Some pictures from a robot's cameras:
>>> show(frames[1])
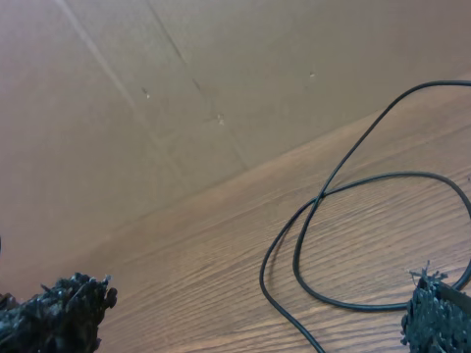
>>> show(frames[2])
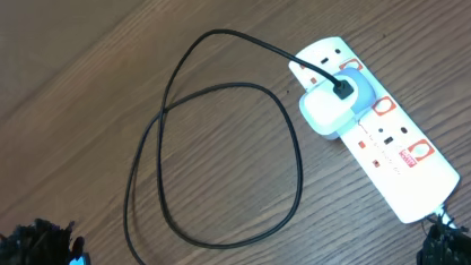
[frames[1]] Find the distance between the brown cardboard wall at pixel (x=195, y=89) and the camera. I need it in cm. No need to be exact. About 61 centimetres.
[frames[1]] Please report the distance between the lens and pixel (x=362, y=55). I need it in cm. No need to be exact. It's roughly 53 centimetres from the lens.
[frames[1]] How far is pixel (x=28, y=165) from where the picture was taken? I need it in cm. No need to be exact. 75 centimetres.
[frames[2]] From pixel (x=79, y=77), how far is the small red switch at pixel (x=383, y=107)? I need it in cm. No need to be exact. 47 centimetres or so.
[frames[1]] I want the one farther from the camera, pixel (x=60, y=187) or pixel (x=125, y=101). My answer is pixel (x=60, y=187).
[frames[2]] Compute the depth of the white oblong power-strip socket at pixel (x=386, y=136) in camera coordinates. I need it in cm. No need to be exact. That's 34 centimetres.
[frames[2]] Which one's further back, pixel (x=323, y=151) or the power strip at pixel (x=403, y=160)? Pixel (x=323, y=151) lies farther out.
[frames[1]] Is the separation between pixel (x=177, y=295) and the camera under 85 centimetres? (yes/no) yes
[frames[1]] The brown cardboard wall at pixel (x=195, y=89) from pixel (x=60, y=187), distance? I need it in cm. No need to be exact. It's about 42 centimetres.
